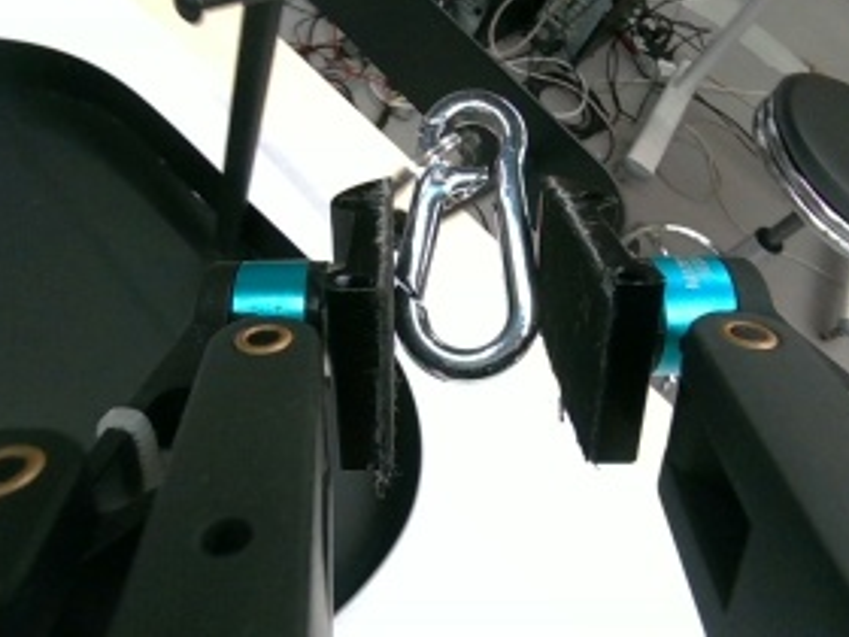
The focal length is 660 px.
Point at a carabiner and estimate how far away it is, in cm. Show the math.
Pixel: (480, 110)
Edges: (465, 92), (465, 377)
Apparent span = 377 - 92 = 285 px
Real span ≈ 4.7 cm
Distance = focal length · real span / apparent span = 660 · 4.7 / 285 = 10.9 cm
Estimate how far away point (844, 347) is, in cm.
145.3
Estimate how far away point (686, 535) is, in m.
0.076
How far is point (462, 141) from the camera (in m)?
0.111
